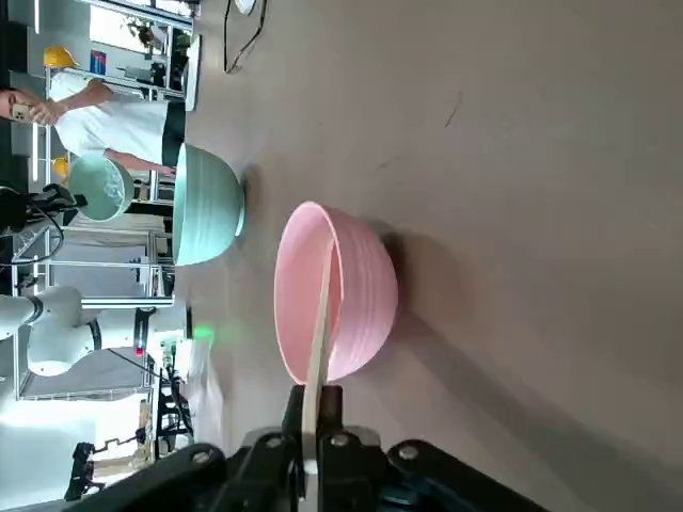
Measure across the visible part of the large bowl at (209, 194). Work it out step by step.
Actual size ≈ 16.5 cm
Opposite edges: (208, 153), (208, 259)
Size in pixels = 259 − 153 = 106 px
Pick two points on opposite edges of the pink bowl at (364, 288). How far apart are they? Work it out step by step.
Actual size ≈ 10.0 cm
Opposite edges: (336, 210), (336, 379)
Size in pixels = 379 − 210 = 169 px
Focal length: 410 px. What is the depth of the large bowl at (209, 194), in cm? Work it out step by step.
Depth = focal length × actual size / size in pixels = 410 × 16.5 / 106 = 63.8 cm
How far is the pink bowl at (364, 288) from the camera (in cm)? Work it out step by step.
Depth = focal length × actual size / size in pixels = 410 × 10.0 / 169 = 24.3 cm
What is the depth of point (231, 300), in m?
0.744
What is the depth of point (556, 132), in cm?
17.4
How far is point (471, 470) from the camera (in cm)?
9.5
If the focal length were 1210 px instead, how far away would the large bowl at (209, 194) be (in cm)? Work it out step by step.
Depth = focal length × actual size / size in pixels = 1210 × 16.5 / 106 = 188.3 cm
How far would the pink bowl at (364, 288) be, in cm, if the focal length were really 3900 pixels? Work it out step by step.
Depth = focal length × actual size / size in pixels = 3900 × 10.0 / 169 = 230.8 cm
